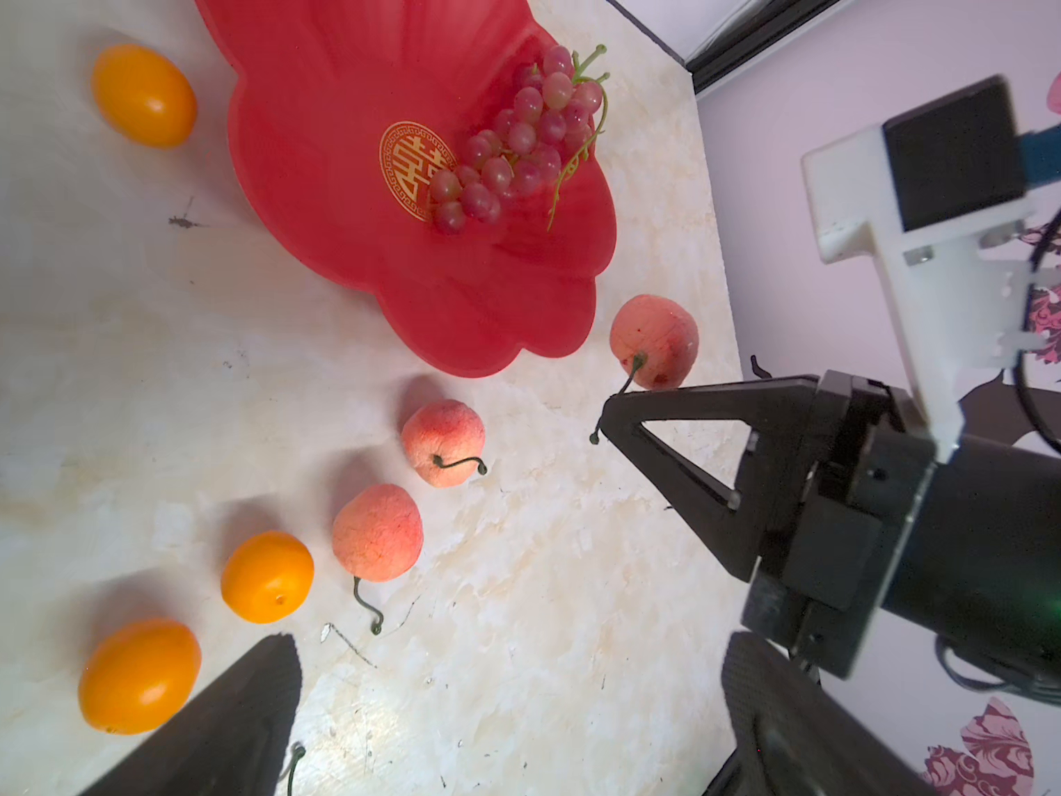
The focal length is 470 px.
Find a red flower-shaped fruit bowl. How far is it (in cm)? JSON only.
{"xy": [368, 79], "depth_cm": 26.7}
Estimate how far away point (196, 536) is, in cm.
18.7
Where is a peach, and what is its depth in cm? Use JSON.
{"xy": [442, 433], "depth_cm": 23.2}
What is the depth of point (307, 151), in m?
0.230
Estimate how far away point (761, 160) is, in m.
0.611
